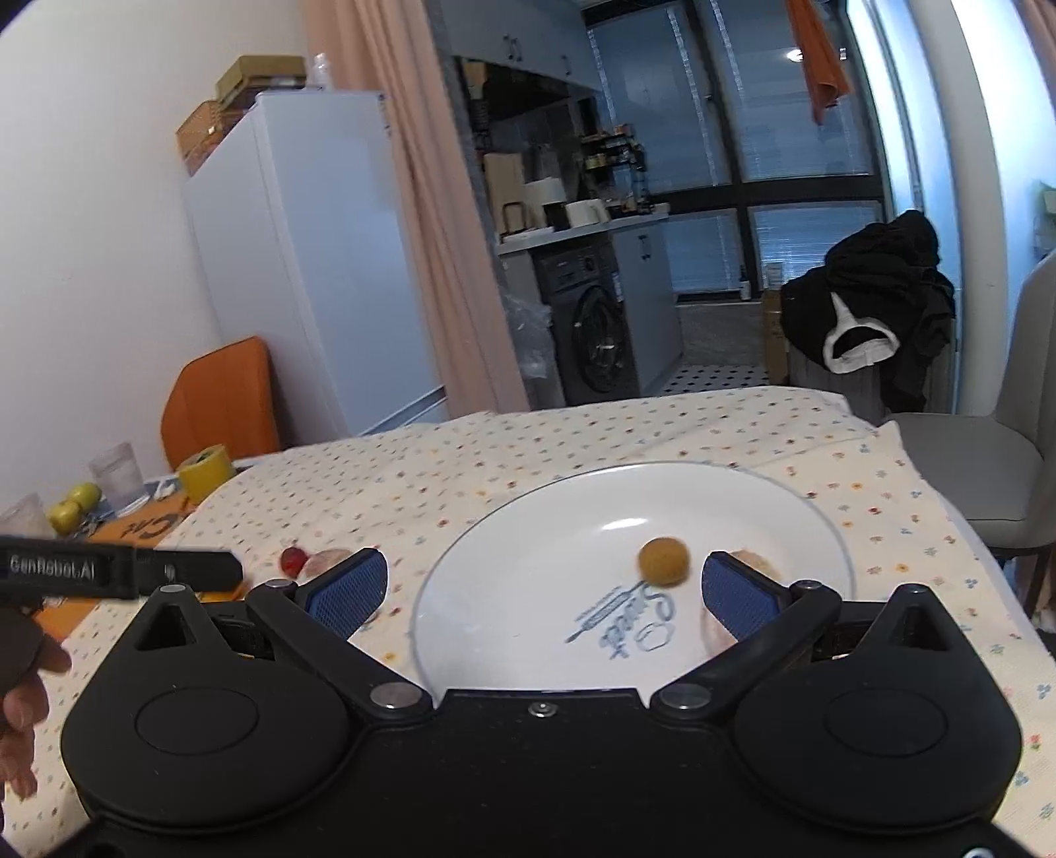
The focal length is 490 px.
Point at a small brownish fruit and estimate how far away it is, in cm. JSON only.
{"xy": [664, 561], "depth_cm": 24.4}
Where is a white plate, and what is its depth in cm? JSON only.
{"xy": [502, 528], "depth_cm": 28.6}
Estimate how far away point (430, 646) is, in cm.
20.5
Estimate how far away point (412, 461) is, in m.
0.47
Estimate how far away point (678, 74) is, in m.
2.12
